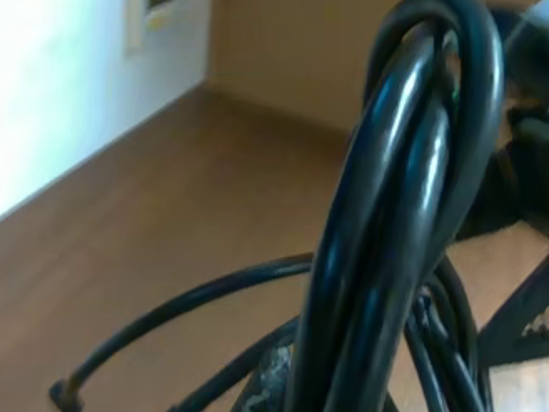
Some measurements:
In this image, the depth of the spot at pixel <548, 284> is roughly 19 cm.
The image puts the spot at pixel <129, 0> at a depth of 77 cm.
The scene depth at the spot at pixel <55, 222> is 70 cm.
Of the spot at pixel <292, 396> and the spot at pixel <99, 159>, the lower depth value goes to the spot at pixel <292, 396>.
From where the picture was taken, the spot at pixel <327, 162> is about 90 cm away.
The spot at pixel <406, 281> lies at roughly 7 cm from the camera.
